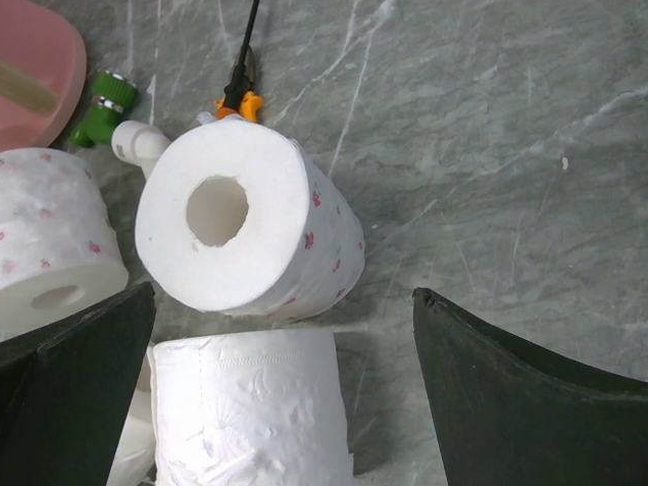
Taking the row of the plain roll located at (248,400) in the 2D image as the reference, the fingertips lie above it.
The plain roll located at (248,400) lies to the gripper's left.
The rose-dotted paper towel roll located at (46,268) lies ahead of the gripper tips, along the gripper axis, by 0.104 meters.
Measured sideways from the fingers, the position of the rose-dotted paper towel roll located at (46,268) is 0.173 meters left.
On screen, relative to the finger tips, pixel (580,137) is higher.
